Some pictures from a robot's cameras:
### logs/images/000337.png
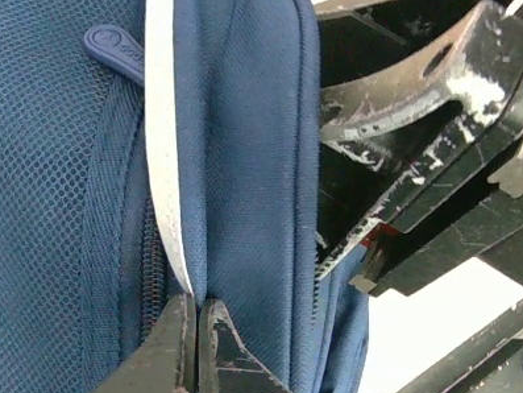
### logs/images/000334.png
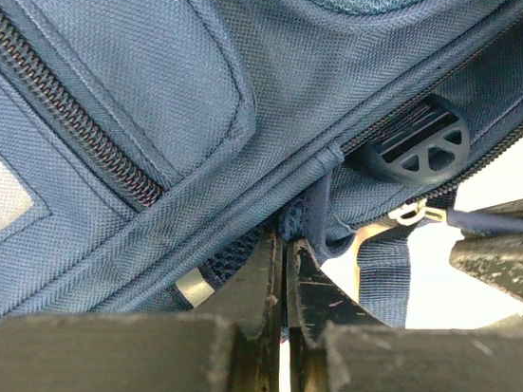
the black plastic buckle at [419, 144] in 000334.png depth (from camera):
123 millimeters
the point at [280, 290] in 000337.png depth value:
145 millimeters
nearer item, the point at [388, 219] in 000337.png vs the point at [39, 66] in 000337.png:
the point at [388, 219] in 000337.png
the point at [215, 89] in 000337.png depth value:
166 millimeters
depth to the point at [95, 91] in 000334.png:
97 millimeters
